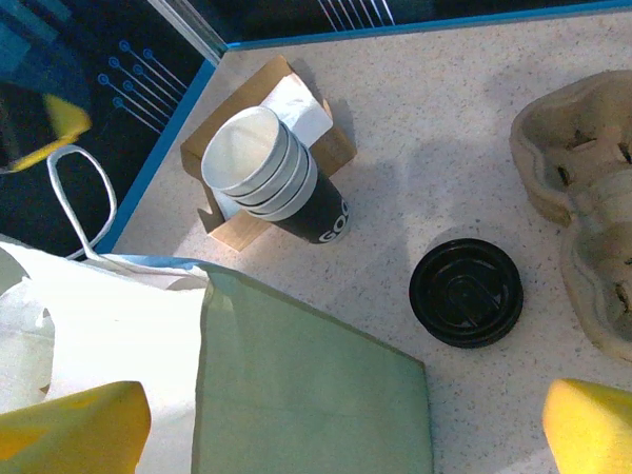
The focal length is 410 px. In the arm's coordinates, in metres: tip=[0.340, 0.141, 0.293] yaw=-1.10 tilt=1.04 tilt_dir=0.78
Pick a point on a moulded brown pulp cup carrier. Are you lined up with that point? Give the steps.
Moulded brown pulp cup carrier: pixel (593, 143)
Where the gripper would land if lowered vertically: (519, 451)
Gap right in the picture ≈ 0.109 m
Gap up in the picture ≈ 0.221 m
Picture right, in the arm's axes = (cos(yaw), sin(yaw)) = (cos(-1.10), sin(-1.10)) = (0.454, -0.891)
Picture up, in the arm's axes = (-sin(yaw), cos(yaw)) = (0.891, 0.454)
Move = gap right × picture right + gap up × picture up = 0.109 × (0.454, -0.891) + 0.221 × (0.891, 0.454) = (0.246, 0.003) m
Goal = tip + move = (0.340, 0.141) + (0.246, 0.003) = (0.586, 0.144) m
Distance to move = √(0.246² + 0.003²) = 0.246 m
Lined up (within 0.02 m)? 0.246 ≥ 0.02, so no
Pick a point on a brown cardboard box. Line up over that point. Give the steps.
Brown cardboard box: pixel (333, 150)
Where the gripper would land if lowered vertically: (519, 451)
Gap right in the picture ≈ -0.139 m
Gap up in the picture ≈ 0.330 m
Picture right, in the arm's axes = (cos(yaw), sin(yaw)) = (cos(-1.10), sin(-1.10)) = (0.454, -0.891)
Picture up, in the arm's axes = (-sin(yaw), cos(yaw)) = (0.891, 0.454)
Move = gap right × picture right + gap up × picture up = -0.139 × (0.454, -0.891) + 0.330 × (0.891, 0.454) = (0.231, 0.274) m
Goal = tip + move = (0.340, 0.141) + (0.231, 0.274) = (0.571, 0.415) m
Distance to move = √(0.231² + 0.274²) = 0.358 m
Lined up already (within 0.02 m)? 0.358 ≥ 0.02, so no
